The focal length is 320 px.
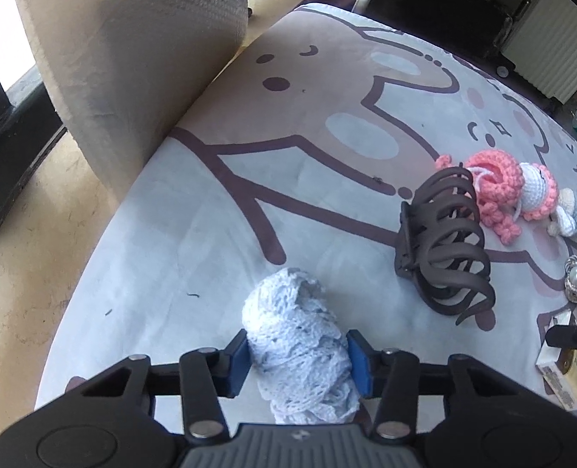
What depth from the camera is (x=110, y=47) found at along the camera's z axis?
5.74 inches

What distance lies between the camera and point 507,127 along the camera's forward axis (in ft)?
1.051

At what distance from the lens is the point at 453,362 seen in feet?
0.277

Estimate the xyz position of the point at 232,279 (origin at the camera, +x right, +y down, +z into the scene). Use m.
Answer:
(-0.031, 0.025, 0.173)

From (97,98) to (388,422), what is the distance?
0.217 metres

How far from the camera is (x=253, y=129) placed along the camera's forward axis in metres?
0.233

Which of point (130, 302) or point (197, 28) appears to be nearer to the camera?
point (130, 302)

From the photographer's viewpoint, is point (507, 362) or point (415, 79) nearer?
point (507, 362)

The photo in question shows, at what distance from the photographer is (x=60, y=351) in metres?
0.141

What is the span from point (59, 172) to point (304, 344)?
0.929ft

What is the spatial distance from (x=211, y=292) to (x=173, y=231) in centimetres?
4.6

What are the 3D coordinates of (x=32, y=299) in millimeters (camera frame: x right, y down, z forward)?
(-207, 46, 188)

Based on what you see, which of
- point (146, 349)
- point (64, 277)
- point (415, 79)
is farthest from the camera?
point (415, 79)

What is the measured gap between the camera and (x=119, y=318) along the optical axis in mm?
152

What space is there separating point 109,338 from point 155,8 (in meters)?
0.215

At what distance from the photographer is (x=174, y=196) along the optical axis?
196mm

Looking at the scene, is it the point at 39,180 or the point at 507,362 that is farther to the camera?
the point at 39,180

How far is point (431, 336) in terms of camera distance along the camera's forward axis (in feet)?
0.561

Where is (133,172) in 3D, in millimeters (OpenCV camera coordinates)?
(-118, -49, 218)

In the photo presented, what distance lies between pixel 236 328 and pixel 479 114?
1.170 ft

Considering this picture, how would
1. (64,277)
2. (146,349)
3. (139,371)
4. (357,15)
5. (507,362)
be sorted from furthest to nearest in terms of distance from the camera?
(357,15) > (64,277) > (507,362) > (146,349) > (139,371)

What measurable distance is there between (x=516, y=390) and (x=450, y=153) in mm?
244

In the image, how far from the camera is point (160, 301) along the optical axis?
161 millimetres
